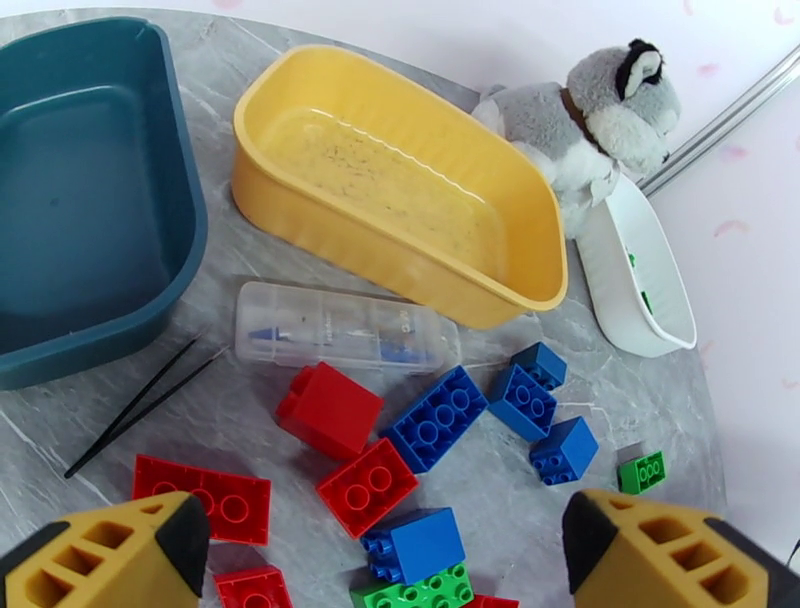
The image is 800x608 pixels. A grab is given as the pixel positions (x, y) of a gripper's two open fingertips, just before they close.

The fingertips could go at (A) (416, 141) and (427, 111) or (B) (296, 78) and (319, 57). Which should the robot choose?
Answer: A

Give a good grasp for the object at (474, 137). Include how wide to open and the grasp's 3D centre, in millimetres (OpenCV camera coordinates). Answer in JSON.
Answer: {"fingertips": [[210, 121], [271, 140]], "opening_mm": 43, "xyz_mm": [-92, -114, 232]}

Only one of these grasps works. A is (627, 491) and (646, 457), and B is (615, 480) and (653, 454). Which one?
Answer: B

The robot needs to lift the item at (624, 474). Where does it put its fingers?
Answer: [[633, 447], [640, 499]]

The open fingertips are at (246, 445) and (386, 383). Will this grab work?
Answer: Yes

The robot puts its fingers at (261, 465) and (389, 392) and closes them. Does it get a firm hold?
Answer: Yes

